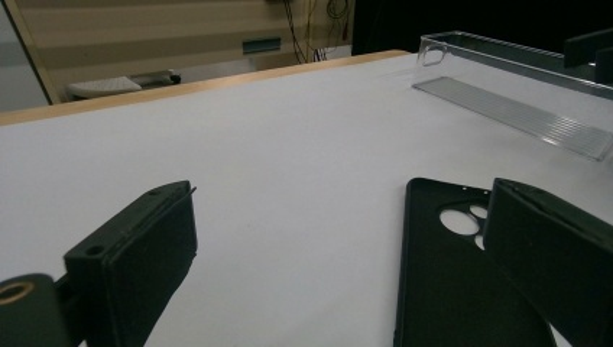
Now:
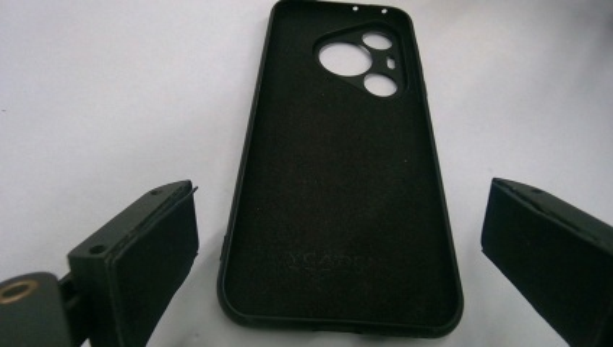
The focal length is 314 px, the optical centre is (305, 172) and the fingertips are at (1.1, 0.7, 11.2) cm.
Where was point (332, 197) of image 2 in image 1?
[462, 319]
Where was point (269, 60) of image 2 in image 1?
[410, 216]
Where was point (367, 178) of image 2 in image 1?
[487, 310]
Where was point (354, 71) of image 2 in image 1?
[467, 231]
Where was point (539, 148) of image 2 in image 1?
out of view
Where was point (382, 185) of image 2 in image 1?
[498, 318]
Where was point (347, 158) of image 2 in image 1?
[470, 293]
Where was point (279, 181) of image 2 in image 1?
[424, 301]
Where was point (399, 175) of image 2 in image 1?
[511, 312]
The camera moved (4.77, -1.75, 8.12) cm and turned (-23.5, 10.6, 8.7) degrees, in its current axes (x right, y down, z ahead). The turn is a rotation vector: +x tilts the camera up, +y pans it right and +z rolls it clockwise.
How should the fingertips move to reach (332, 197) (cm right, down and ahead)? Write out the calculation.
In image 1: (462, 319)
Lens distortion: small
With the camera's turn undone = (462, 319) rotated by (23.5, -10.6, -8.7) degrees = (393, 159)
Shift in x = 393 − 332 = 61 px
Pixels from centre = 393 − 305 = 88 px
Depth = (focal length × move right − pixels from centre × move ahead) ÷ shift = (314 × 4.77 − 88 × 8.12) ÷ 61 = (1497.78 − 714.56) ÷ 61 = 783.22 ÷ 61 = 12.8 cm
Right of the camera = (x − centre x) × depth ÷ focal length = (332 − 305) × 12.8 ÷ 314 = 1.1 cm
Down from the camera = (y − centre y) × depth ÷ focal length = (197 − 172) × 12.8 ÷ 314 = 1.0 cm
Offset = (right, down, depth) − fingertips = (1.1, 1.0, 12.8) − (1.1, 0.7, 11.2) = (0.0, 0.3, 1.6) cm
Would closing now pinch that exact spot? maybe
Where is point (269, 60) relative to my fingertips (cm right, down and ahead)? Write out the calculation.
In image 1: (410, 216)
Lens distortion: small
With the camera's turn undone = (410, 216) rotated by (23.5, -10.6, -8.7) degrees = (346, 74)
Shift in x = 346 − 269 = 77 px
Pixels from centre = 346 − 305 = 41 px
Depth = (focal length × move right − pixels from centre × move ahead) ÷ shift = (314 × 4.77 − 41 × 8.12) ÷ 77 = (1497.78 − 332.92) ÷ 77 = 1164.86 ÷ 77 = 15.1 cm
Right of the camera = (x − centre x) × depth ÷ focal length = (269 − 305) × 15.1 ÷ 314 = -1.7 cm
Down from the camera = (y − centre y) × depth ÷ focal length = (60 − 172) × 15.1 ÷ 314 = -5.4 cm
Offset = (right, down, depth) − fingertips = (-1.7, -5.4, 15.1) − (1.1, 0.7, 11.2) = (-2.8, -6.1, 3.9) cm
Would closing now pinch that exact spot? no
